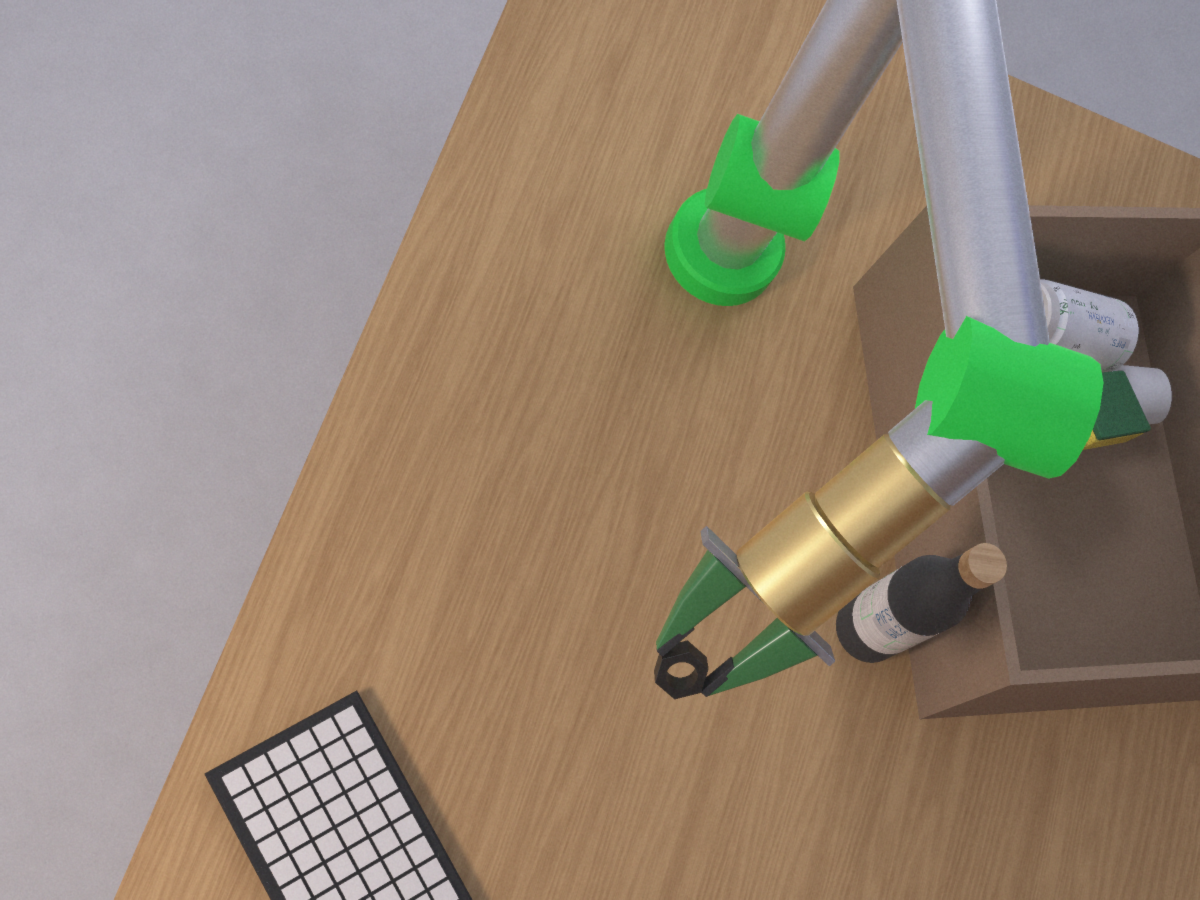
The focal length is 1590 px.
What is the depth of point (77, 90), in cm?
203.1
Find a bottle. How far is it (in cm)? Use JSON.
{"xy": [916, 602], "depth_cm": 121.9}
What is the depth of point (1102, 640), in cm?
140.9
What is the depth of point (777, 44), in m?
1.536
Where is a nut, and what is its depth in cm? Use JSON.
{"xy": [686, 683], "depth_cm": 106.6}
